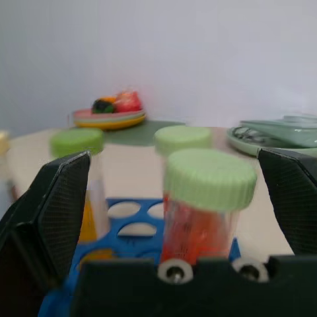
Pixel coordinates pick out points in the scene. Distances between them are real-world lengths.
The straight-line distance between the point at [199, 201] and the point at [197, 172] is 1 centimeter.
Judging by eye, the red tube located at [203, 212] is 9 centimeters from the camera.
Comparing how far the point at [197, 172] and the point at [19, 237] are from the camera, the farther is the point at [197, 172].
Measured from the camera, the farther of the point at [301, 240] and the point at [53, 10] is the point at [53, 10].
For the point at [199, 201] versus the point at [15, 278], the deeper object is the point at [199, 201].
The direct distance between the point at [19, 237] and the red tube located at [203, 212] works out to 6 centimeters.
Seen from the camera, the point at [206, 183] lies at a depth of 9 centimeters.
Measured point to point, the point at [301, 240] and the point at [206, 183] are 3 centimeters apart.
